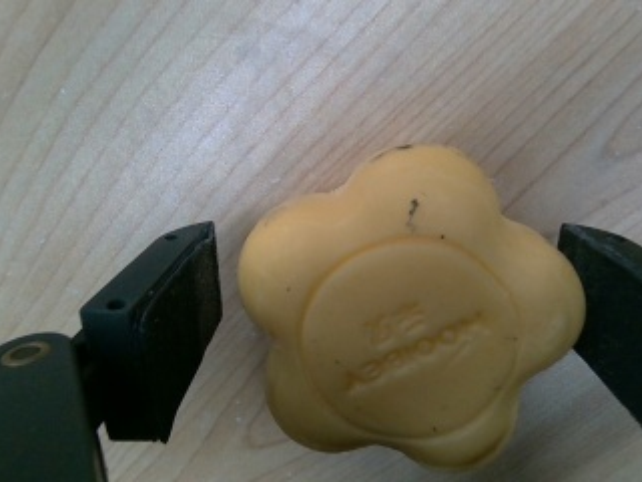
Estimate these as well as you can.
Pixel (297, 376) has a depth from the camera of 70 mm.
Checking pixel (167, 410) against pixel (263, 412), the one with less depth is pixel (167, 410).
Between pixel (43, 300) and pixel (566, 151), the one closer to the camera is pixel (566, 151).
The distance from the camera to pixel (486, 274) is 63 mm.
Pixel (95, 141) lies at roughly 106 mm from the camera.
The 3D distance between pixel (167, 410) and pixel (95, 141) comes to 68 mm.
